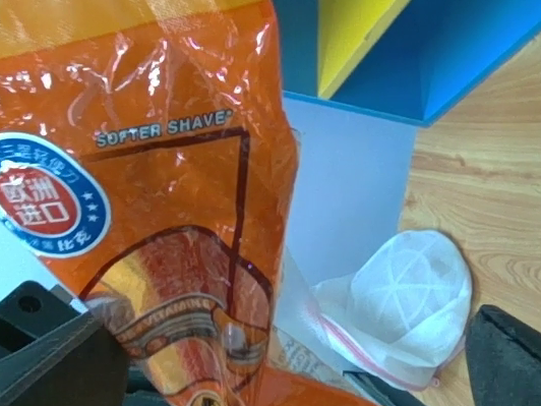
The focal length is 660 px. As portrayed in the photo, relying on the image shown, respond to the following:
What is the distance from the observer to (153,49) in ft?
0.326

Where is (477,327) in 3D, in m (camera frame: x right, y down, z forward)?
(0.045, 0.027, 0.138)

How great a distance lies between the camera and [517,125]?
609 millimetres

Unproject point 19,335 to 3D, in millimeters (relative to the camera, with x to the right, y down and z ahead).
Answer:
(-86, 46, 226)

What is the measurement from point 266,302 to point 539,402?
0.053m

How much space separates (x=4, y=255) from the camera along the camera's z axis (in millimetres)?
734

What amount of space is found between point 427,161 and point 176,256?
2.208 feet

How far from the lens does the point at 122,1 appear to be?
0.096 metres

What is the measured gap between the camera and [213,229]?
117mm

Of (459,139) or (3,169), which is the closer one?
(3,169)

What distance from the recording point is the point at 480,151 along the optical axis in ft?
2.156

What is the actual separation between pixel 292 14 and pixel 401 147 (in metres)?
0.206

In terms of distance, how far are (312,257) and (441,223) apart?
0.184 m

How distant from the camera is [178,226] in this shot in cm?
11.5

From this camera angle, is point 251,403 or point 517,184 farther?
point 517,184

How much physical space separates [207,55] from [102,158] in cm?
2.4

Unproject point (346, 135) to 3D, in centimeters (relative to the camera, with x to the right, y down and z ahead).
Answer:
(9.3, -8.1, 80.2)

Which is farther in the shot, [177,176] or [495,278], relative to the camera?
[495,278]

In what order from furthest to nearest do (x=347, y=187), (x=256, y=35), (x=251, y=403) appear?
(x=347, y=187) > (x=251, y=403) > (x=256, y=35)

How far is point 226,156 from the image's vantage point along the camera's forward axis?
0.358 ft

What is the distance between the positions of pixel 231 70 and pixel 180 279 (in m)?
0.041

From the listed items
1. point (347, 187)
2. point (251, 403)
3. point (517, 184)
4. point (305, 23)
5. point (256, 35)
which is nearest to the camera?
point (256, 35)

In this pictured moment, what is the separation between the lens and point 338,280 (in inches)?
29.79
